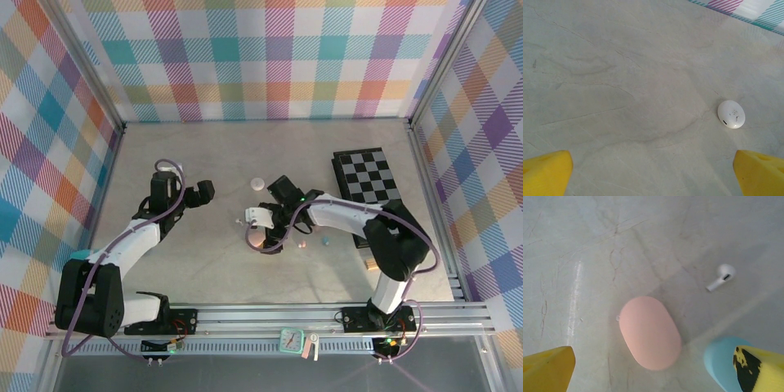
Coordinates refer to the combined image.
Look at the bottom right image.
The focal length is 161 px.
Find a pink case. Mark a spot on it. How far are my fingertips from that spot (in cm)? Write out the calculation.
Where the fingertips would meet: pixel (654, 355), depth ≈ 9.3 cm
Pink case: pixel (650, 333), depth ≈ 14.8 cm
Ahead = object depth − fingertip depth = 14.8 − 9.3 = 5.5 cm
Right of the fingertips ≈ -0.3 cm
Down from the fingertips ≈ 0.0 cm
Distance = √(ahead² + right² + down²) = √(5.5² + (-0.3)² + 0.0²) = 5.5 cm
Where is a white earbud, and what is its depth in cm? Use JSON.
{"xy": [721, 275], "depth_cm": 15.1}
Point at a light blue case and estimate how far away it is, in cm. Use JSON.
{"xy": [721, 359], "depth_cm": 12.1}
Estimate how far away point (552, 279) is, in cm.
15.4
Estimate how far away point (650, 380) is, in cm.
14.0
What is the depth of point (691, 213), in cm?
17.3
